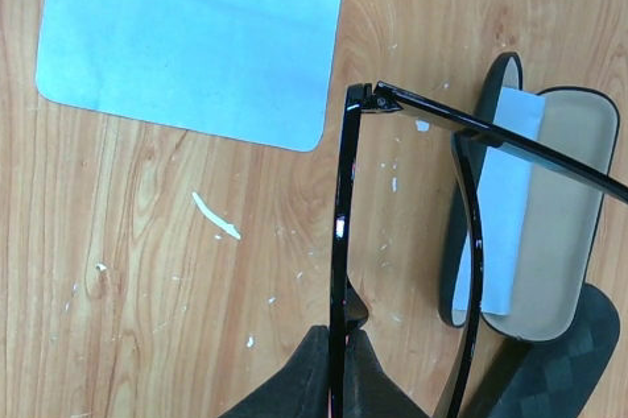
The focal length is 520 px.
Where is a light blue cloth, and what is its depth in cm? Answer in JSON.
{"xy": [217, 48], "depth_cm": 26.7}
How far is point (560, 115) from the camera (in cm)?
32.3
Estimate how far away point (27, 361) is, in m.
0.250
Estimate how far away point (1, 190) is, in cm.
24.0
